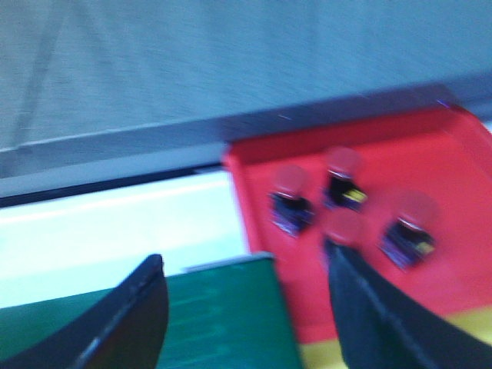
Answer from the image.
How far off are the gripper fingertips from the red tray seen at (434, 151)? [millimetres] Tell me briefly.
448 mm away.
